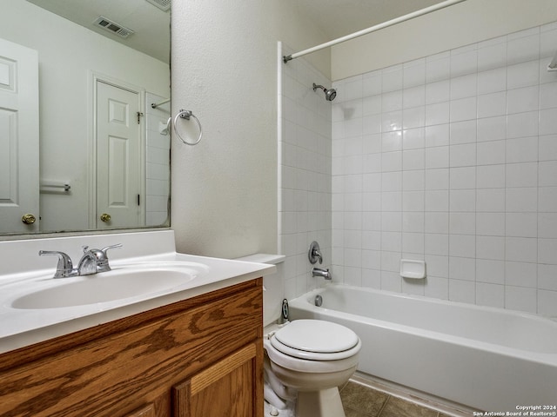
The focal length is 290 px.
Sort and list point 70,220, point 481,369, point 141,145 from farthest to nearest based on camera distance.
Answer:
point 481,369
point 141,145
point 70,220

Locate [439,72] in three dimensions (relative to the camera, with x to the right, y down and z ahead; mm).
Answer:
(1142, -969, 2098)

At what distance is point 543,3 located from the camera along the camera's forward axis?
1780 mm

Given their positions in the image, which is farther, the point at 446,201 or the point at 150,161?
the point at 446,201

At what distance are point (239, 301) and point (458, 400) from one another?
1377 millimetres

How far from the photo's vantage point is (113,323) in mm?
523

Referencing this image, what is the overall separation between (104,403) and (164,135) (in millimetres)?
976

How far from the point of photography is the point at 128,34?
1.12m

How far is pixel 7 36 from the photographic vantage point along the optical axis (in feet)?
2.73

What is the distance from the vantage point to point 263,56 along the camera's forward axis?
5.85 feet

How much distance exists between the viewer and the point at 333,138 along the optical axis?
2.55 m

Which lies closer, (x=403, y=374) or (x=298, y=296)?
(x=403, y=374)

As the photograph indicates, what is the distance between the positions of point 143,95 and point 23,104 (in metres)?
0.39

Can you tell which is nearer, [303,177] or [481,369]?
[481,369]

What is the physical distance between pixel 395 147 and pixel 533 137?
2.64 ft

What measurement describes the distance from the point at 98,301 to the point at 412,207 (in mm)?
2050

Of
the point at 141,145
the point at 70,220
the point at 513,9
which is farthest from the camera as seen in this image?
the point at 513,9

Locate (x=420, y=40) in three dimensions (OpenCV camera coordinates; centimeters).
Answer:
(104, -123, 216)

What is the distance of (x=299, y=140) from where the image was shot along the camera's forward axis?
2098mm

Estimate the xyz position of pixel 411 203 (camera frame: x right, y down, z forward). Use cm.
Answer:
(99, -4, 220)

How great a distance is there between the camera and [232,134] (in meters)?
1.55

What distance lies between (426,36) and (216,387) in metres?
2.53

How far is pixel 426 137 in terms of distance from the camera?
214 centimetres
